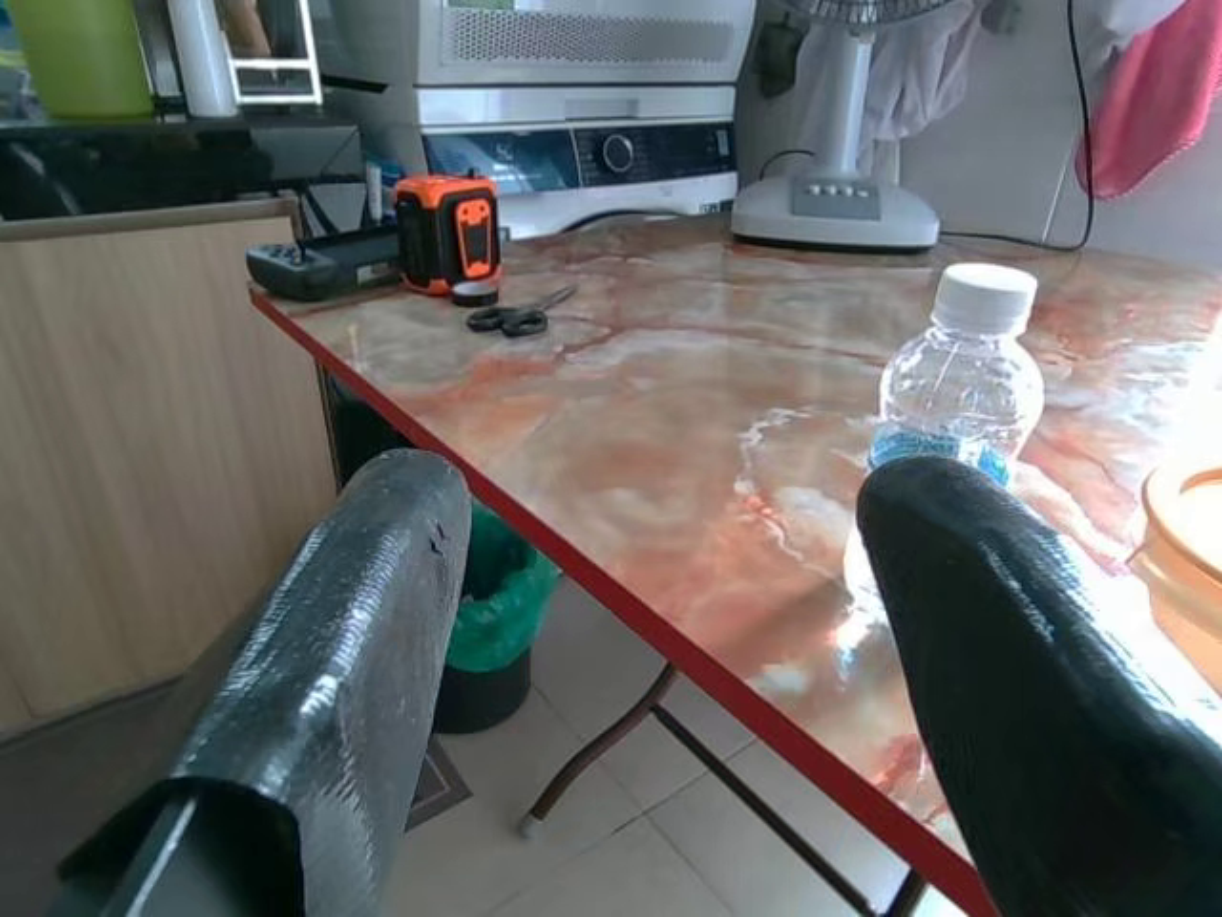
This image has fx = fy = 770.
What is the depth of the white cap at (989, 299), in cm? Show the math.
Actual size ≈ 2.9 cm
Endpoints: (939, 289), (1030, 308)
Size in pixels = sqrt((1030 - 939)^2 + (308 - 289)^2) = 93 px
Distance from the camera = focal length * actual size / size in pixels = 770 * 2.9 / 93 = 24.0 cm
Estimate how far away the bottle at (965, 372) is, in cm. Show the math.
Actual size ≈ 5.2 cm
Endpoints: (891, 359), (1043, 386)
Size in pixels = sqrt((1043 - 891)^2 + (386 - 359)^2) = 154 px
Distance from the camera = focal length * actual size / size in pixels = 770 * 5.2 / 154 = 26.0 cm
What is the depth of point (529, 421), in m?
0.458
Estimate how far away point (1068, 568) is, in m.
0.070
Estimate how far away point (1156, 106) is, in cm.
82.9
